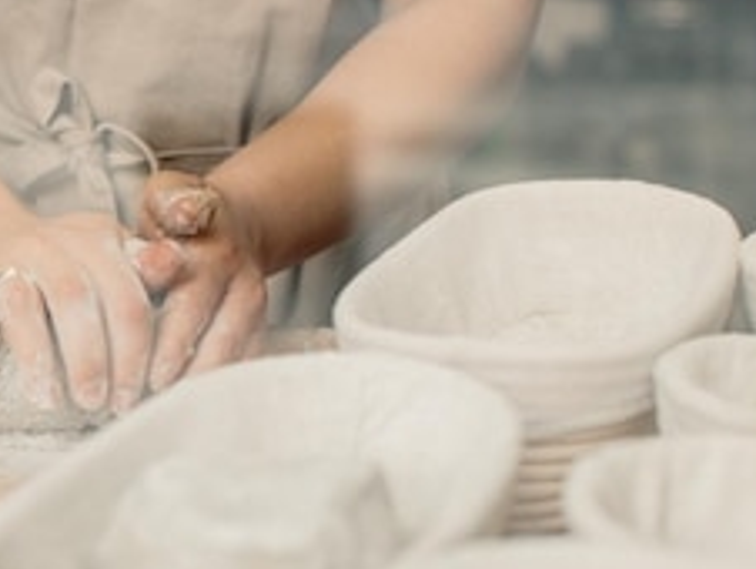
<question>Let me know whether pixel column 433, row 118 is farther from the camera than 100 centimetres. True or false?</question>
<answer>true</answer>
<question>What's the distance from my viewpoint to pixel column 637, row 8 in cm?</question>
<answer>247 centimetres</answer>
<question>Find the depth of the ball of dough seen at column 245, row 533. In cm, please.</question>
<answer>138 centimetres</answer>
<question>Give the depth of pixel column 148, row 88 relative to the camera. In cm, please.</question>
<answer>206 centimetres</answer>
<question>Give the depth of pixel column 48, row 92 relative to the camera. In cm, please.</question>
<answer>208 centimetres</answer>
